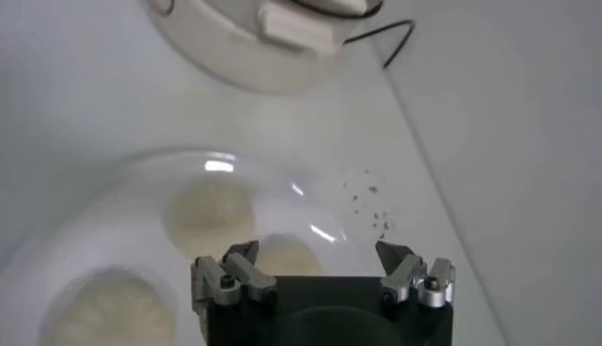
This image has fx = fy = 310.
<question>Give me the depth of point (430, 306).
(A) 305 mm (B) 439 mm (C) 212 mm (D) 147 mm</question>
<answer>(D) 147 mm</answer>
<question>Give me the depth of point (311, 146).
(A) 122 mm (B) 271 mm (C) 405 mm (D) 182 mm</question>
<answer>(C) 405 mm</answer>
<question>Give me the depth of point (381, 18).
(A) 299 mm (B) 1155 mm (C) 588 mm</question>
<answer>(C) 588 mm</answer>
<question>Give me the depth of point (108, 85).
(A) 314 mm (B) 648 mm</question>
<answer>(A) 314 mm</answer>
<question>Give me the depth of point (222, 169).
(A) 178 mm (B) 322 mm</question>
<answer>(B) 322 mm</answer>
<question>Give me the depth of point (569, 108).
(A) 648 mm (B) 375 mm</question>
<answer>(B) 375 mm</answer>
